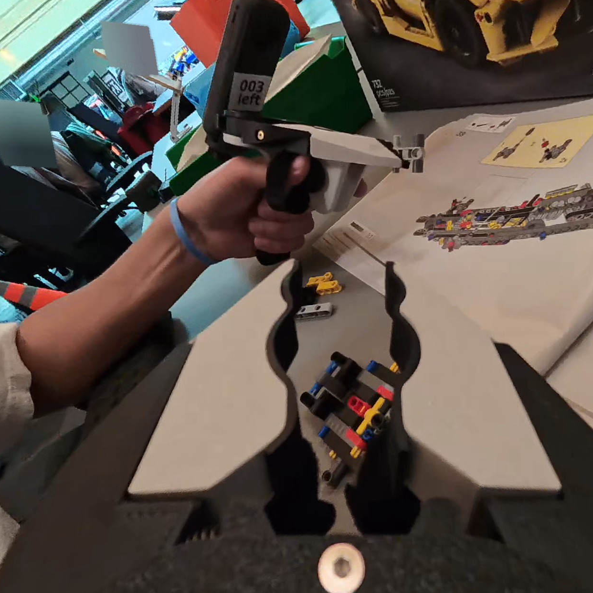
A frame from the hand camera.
**Work out how far point x=188, y=307 is from the camera's viewpoint.
(A) 48.3 cm
(B) 26.4 cm
(C) 14.4 cm**
(A)

**How far from the camera would you say point x=524, y=299 is?
(A) 19.4 cm
(B) 77.1 cm
(C) 153.7 cm
(D) 38.7 cm**
(A)

**How far away does point x=283, y=363 sit from the point where this was shot?
(A) 10.4 cm
(B) 7.4 cm**
(A)

**Please tell me the depth of point x=558, y=432 as seen from the camera.
(A) 6.5 cm
(B) 4.1 cm**
(A)

**So how far away from us is point x=130, y=236 in this picture?
(A) 126.0 cm
(B) 238.4 cm
(C) 451.3 cm**
(B)

**Report the depth value at point x=232, y=126.
(A) 59.3 cm
(B) 29.8 cm
(C) 42.0 cm**
(B)

**How far off is point x=130, y=236 from point x=558, y=432?
(A) 254.4 cm
(B) 505.5 cm
(C) 128.0 cm**
(A)

**How far apart are point x=283, y=363 and point x=138, y=520 in real space, point to point?
(A) 5.0 cm
(B) 10.4 cm
(C) 7.2 cm
(D) 3.5 cm**
(A)

